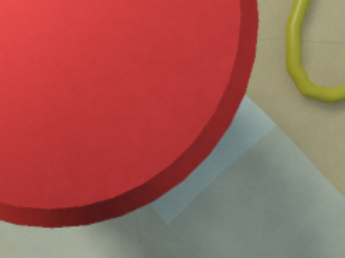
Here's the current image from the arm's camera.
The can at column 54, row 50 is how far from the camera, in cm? 8.2 cm
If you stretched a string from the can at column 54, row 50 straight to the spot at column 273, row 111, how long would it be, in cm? 13.0 cm
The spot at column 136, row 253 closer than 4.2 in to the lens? no
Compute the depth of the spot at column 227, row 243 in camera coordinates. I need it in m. 0.194 m
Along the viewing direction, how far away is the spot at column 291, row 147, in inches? 7.8 in
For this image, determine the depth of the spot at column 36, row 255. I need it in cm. 18.7 cm
